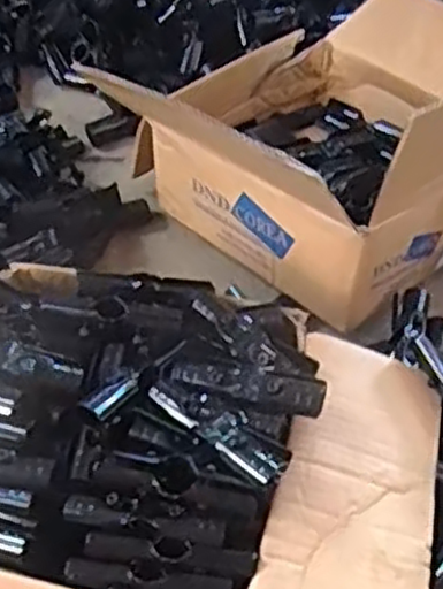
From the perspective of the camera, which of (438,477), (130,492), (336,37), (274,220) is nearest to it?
(130,492)

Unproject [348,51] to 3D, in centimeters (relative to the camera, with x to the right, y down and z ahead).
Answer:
(16.8, -32.3, 109.7)

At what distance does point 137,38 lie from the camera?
3.860 feet

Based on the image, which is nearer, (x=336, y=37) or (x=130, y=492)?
(x=130, y=492)

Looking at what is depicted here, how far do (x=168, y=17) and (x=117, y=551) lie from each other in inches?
31.15

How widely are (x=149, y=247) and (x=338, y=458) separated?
434 millimetres

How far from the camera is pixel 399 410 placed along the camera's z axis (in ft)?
2.442

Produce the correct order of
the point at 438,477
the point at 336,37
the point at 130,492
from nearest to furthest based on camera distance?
1. the point at 130,492
2. the point at 438,477
3. the point at 336,37

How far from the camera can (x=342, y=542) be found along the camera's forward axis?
666 mm

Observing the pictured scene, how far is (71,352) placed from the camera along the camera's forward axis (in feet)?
2.414

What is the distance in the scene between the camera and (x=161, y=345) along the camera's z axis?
2.421ft

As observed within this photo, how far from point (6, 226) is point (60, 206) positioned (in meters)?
0.066

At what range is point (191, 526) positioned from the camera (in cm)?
64.2

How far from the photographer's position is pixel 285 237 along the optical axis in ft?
2.873

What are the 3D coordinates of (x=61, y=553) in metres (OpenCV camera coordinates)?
(-0.126, 0.204, 0.648)

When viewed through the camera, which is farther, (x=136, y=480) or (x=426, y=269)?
(x=426, y=269)

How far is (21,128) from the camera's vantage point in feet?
3.513

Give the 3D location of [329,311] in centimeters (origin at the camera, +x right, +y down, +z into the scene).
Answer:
(11.6, 1.8, 88.0)

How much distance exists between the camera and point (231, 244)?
37.58 inches

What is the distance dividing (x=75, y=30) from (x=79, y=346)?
60.6 cm

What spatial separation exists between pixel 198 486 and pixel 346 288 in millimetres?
298

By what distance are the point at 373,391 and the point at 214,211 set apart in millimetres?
304

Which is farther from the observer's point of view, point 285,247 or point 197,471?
point 285,247
